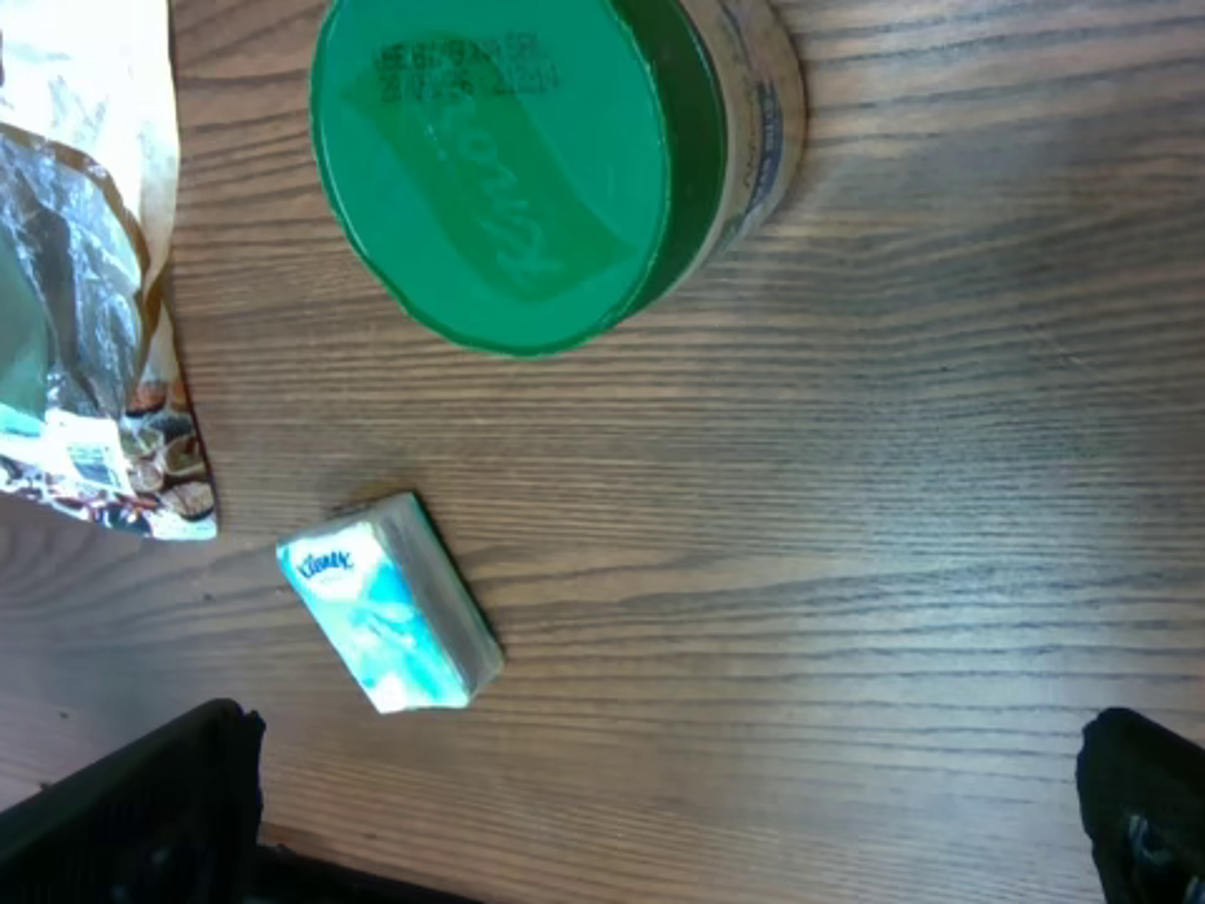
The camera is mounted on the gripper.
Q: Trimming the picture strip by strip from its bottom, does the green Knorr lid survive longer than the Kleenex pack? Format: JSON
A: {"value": "yes"}
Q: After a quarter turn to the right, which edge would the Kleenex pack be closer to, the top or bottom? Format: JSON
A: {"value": "top"}
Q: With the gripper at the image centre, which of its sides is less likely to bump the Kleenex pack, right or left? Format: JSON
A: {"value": "right"}
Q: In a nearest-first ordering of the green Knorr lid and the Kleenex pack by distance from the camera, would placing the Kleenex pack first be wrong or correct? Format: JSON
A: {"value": "wrong"}
